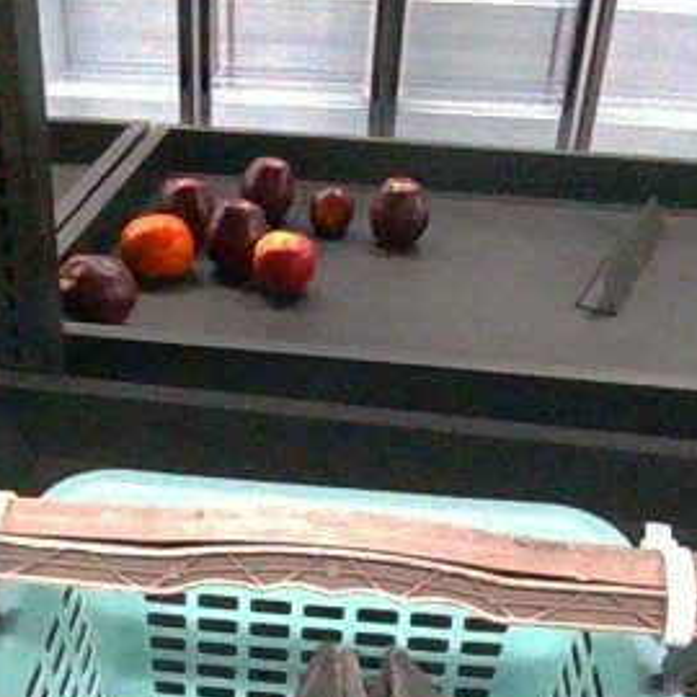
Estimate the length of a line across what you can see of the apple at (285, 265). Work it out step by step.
Real span ≈ 7.6 cm
Edges: (285, 231), (285, 295)
Span in pixels = 295 - 231 = 64 px
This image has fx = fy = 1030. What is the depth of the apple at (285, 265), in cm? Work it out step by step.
Distance = focal length * real span / span in pixels = 1030 * 7.6 / 64 = 122.3 cm
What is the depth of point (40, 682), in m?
0.453
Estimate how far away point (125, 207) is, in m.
1.370
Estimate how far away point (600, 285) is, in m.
1.228
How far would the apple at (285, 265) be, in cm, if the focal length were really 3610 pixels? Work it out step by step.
Distance = focal length * real span / span in pixels = 3610 * 7.6 / 64 = 428.7 cm
